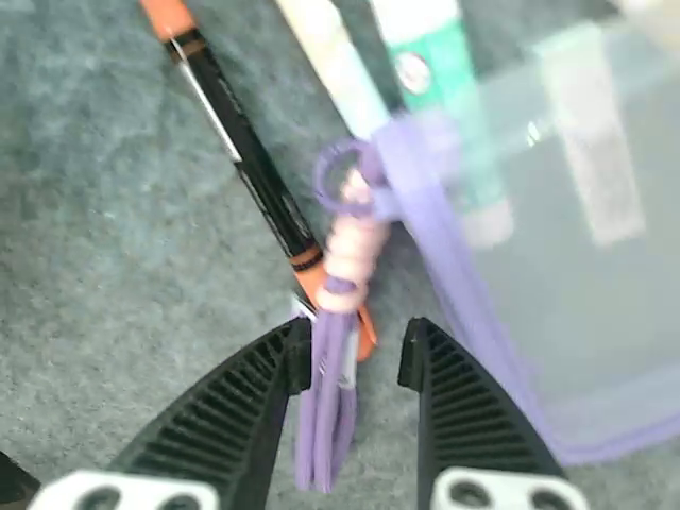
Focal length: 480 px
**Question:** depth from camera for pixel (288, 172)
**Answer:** Around 5.9 in.

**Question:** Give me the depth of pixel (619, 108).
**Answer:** Around 5.5 in.

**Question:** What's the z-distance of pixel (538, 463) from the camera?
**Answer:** Around 3.2 in.

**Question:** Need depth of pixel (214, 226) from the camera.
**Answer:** Around 6.3 in.

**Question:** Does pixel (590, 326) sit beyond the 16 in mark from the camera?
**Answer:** No.

